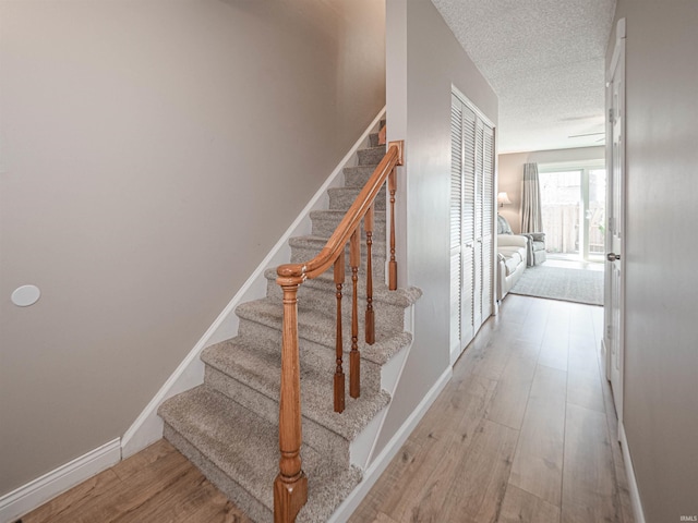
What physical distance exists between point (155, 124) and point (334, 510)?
1875mm

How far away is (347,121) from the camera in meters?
2.97

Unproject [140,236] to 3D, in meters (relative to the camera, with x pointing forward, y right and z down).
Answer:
(1.66, -1.02, -0.12)

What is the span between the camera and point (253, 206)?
2.21m

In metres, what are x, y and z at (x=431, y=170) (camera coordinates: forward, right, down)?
(2.06, 0.50, -0.55)

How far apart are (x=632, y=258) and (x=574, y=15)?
1.67 metres

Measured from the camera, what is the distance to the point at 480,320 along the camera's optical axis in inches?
134

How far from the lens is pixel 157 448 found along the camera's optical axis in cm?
174

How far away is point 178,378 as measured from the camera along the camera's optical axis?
188 centimetres

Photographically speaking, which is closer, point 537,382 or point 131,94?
point 131,94

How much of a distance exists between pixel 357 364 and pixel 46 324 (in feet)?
4.24

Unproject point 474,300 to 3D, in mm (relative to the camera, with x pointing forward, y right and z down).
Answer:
(3166, 1172, 360)

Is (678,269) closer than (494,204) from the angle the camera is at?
Yes

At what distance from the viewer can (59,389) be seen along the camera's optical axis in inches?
57.0

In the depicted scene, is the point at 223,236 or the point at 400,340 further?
the point at 223,236

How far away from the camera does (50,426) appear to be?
4.71 ft

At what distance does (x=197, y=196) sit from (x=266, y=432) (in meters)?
1.28

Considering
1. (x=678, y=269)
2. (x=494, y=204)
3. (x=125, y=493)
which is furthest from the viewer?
(x=494, y=204)

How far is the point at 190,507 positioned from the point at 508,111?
4.92 metres

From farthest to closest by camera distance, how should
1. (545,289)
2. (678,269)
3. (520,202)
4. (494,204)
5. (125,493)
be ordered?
(520,202), (545,289), (494,204), (125,493), (678,269)

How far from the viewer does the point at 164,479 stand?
1537 mm

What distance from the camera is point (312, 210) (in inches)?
103

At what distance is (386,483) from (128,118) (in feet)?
6.70
